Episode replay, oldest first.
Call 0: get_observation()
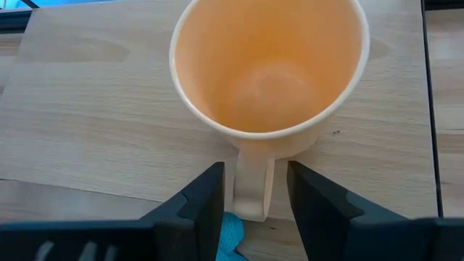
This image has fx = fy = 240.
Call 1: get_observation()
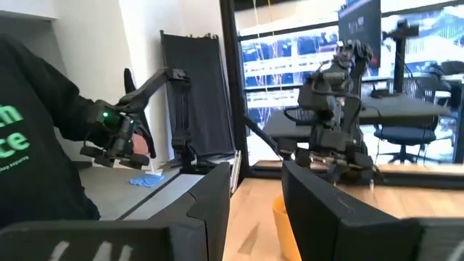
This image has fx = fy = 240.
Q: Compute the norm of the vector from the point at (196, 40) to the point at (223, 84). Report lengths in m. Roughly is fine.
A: 0.81 meters
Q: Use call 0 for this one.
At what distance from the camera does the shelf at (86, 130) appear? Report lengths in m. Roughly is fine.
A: 0.22 meters
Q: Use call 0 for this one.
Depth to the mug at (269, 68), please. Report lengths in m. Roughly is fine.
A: 0.15 meters
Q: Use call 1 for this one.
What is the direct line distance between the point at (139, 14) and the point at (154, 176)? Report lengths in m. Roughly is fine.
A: 2.29 meters
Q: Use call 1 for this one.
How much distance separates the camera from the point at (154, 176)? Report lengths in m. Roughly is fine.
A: 3.40 meters
